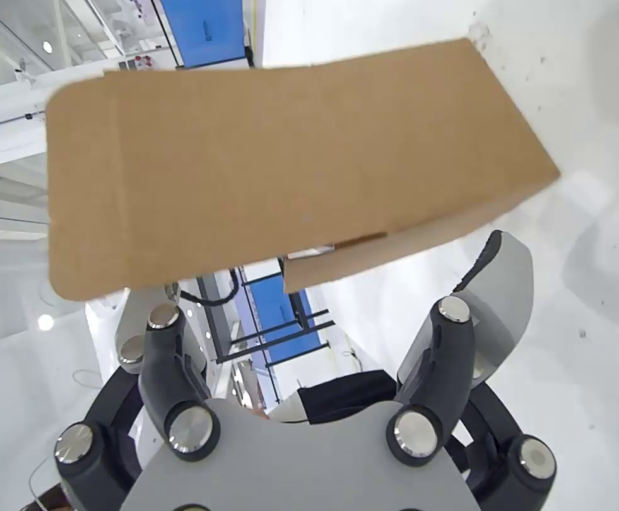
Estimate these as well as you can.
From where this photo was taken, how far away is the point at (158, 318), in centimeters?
Roughly 8.9 centimeters.
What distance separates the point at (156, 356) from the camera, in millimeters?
78 millimeters from the camera.
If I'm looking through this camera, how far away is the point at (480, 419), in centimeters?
Maybe 8.6 centimeters.
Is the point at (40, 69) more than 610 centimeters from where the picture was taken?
no
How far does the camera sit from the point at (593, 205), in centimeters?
The camera is 10.1 centimeters from the point at (593, 205).
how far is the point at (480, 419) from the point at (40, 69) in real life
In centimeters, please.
They're about 519.5 centimeters apart.
